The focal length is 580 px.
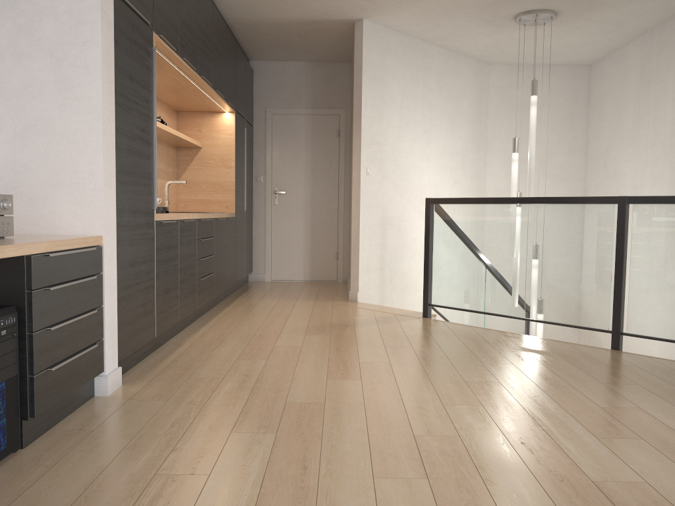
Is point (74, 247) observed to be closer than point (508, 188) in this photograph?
Yes

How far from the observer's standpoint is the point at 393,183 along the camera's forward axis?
597 cm

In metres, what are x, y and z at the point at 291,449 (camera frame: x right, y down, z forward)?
(-0.17, 0.72, 2.15)

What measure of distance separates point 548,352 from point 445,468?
6.53ft

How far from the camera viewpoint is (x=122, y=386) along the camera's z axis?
2.88 meters

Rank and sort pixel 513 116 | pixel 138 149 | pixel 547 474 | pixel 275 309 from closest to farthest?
pixel 547 474, pixel 138 149, pixel 275 309, pixel 513 116

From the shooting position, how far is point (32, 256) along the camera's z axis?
2077 millimetres

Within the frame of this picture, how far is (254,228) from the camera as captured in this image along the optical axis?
286 inches

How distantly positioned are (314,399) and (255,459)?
692 mm

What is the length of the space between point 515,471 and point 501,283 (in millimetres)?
2549

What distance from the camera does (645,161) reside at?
5781 mm

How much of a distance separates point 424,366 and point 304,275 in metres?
4.08

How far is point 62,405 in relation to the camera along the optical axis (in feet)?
7.90

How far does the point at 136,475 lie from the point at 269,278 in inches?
213

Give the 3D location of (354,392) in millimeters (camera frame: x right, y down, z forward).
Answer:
(85, 678, 2841)

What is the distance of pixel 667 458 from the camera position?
2.12 meters

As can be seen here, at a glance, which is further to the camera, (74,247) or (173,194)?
(173,194)

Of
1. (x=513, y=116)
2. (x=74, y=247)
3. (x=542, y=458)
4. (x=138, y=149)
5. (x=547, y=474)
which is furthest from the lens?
(x=513, y=116)

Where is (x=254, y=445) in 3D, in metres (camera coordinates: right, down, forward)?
(-0.31, 0.72, 2.18)

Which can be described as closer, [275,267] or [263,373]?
[263,373]

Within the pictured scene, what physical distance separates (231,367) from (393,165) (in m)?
3.32

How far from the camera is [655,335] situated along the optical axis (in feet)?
12.0

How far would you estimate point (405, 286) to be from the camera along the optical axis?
20.4 ft
